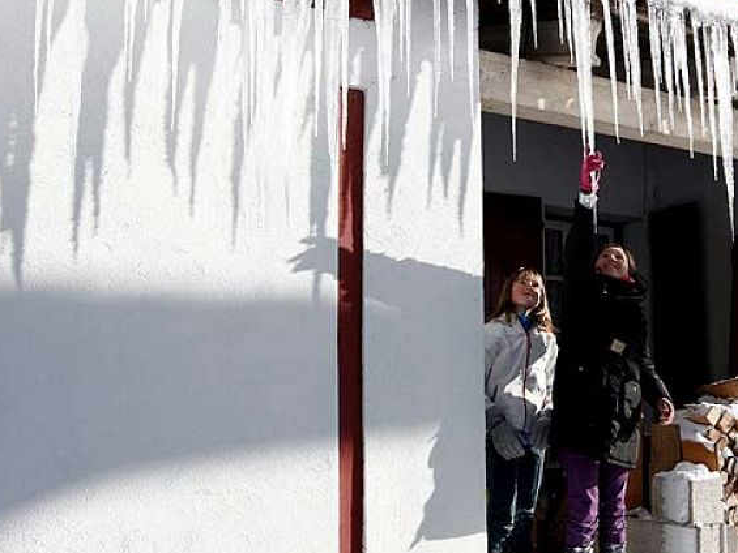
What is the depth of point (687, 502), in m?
4.449
